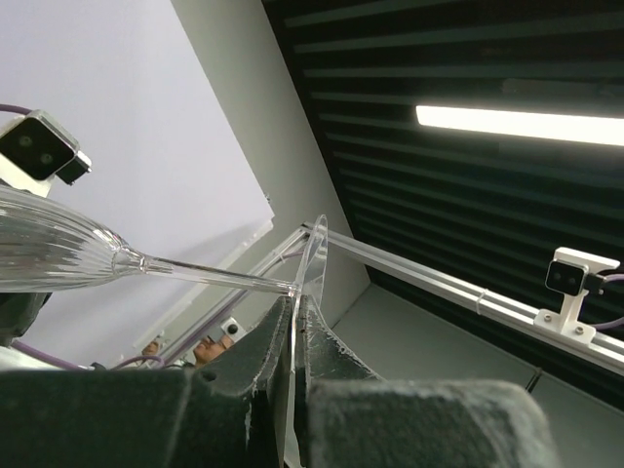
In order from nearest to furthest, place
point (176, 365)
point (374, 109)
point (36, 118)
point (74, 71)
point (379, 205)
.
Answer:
point (36, 118)
point (74, 71)
point (176, 365)
point (374, 109)
point (379, 205)

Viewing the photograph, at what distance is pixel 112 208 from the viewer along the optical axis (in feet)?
2.44

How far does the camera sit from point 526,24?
4.393 feet

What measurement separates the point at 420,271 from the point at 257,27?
6.731ft

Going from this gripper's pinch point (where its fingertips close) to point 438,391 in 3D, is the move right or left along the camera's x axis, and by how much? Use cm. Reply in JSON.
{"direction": "right", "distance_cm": 1.9}

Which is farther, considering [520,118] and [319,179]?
[319,179]

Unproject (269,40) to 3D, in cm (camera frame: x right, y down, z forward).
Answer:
(-28.5, -118.4, 226.6)

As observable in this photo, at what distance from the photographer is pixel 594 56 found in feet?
4.16

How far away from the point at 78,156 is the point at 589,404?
2.77 m

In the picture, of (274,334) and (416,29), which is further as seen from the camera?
(416,29)

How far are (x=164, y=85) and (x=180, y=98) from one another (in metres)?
0.04

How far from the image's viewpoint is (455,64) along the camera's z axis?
1.63m

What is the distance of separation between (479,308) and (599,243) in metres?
1.47

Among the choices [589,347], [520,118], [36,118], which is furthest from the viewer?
[520,118]

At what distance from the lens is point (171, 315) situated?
931mm

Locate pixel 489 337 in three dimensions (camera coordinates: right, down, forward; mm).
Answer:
(1185, 687, 2579)

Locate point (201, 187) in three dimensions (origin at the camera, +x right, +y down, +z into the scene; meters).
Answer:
(-0.265, -0.114, 0.868)

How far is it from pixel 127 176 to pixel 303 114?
6.494 ft

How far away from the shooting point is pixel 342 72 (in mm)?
2136

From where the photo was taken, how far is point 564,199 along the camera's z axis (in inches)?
64.34

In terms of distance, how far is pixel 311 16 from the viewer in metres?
2.04

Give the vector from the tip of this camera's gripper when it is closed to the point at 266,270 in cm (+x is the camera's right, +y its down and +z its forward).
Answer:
(-11.0, 5.3, 74.4)

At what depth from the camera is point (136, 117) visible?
721 mm

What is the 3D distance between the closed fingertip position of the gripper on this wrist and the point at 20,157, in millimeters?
287

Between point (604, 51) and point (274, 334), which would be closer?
point (274, 334)

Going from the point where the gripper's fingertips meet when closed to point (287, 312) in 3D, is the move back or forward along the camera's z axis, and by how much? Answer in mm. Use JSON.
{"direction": "back", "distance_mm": 30}

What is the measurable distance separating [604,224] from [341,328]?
1.97m
